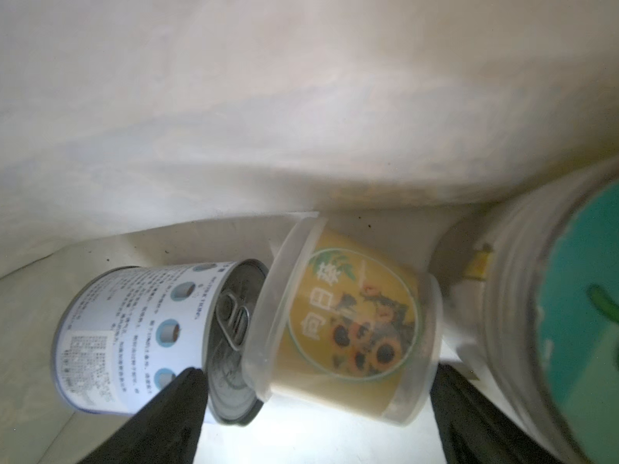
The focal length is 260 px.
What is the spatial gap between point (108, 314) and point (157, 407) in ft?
0.196

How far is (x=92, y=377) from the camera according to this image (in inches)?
4.36

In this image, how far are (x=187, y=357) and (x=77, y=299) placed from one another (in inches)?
2.72

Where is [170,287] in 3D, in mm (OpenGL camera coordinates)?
(-59, -22, -114)

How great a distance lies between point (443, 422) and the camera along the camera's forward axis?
0.282 ft

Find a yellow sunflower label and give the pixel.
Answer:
(352, 333)

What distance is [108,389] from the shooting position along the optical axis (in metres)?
0.108

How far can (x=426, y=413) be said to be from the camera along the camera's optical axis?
0.145 metres

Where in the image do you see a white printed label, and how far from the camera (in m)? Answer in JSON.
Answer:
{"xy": [131, 333], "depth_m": 0.107}

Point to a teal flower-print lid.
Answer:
[618, 305]

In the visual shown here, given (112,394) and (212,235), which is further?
(212,235)

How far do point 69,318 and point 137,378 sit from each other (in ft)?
0.155

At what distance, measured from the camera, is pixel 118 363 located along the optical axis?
10.6 cm

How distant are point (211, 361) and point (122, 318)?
4.3 centimetres

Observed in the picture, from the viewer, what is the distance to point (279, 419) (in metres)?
0.170

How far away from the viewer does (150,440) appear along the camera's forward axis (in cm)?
6.7

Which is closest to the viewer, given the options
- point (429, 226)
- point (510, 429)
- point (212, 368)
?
point (510, 429)

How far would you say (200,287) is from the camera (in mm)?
109

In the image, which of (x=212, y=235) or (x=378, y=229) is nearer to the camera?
(x=378, y=229)

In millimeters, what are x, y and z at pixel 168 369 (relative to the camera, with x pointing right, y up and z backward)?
(-52, -48, -99)
